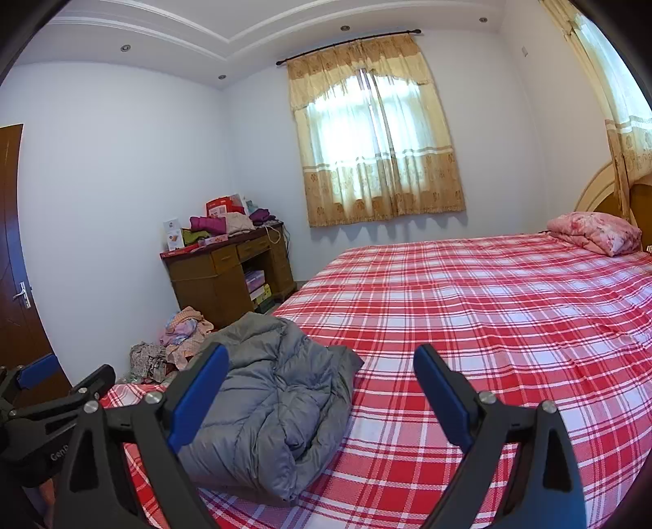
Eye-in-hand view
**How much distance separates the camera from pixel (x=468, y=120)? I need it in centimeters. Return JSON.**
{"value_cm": 159.9}

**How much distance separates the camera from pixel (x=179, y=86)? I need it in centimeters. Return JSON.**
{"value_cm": 169.6}

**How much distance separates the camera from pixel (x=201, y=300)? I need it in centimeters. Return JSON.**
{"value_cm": 172.7}

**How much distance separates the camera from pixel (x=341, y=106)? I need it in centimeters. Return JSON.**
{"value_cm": 193.3}

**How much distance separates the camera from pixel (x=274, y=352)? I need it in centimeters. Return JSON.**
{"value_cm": 38.5}

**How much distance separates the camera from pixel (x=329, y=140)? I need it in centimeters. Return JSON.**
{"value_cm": 208.1}

